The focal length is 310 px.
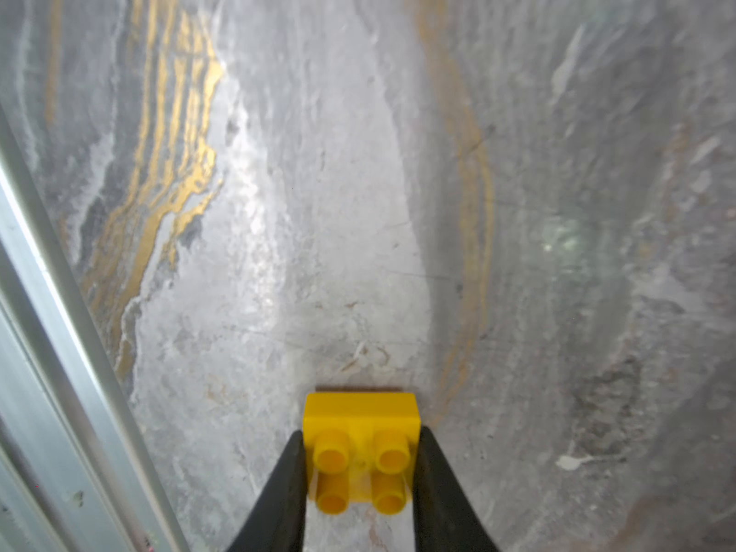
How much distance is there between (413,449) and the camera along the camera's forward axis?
0.283ft

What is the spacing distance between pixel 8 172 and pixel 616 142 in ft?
0.475

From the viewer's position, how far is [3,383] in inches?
3.68

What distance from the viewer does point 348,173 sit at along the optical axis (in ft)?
0.238

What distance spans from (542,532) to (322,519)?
0.272 feet

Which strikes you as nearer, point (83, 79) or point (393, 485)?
point (83, 79)

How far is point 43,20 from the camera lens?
0.060 metres

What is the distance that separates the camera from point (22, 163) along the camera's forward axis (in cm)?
7.1

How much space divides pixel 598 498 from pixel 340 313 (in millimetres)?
113

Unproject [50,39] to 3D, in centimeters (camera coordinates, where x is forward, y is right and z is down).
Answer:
(6.1, -6.7, -4.7)

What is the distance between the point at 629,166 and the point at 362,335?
0.075 m

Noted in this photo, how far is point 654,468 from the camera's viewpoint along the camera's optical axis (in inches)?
4.29

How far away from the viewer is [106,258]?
78 mm

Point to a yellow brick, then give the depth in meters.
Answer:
(361, 415), 0.084 meters

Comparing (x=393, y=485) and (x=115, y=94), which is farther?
(x=393, y=485)

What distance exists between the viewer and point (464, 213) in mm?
76

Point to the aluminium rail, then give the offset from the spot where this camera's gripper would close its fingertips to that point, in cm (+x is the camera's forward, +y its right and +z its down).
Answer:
(5, 286), offset (-1.2, -9.8, -4.6)

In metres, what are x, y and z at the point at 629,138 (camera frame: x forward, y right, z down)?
(0.072, 0.058, -0.029)

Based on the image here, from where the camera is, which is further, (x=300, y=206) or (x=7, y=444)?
(x=7, y=444)
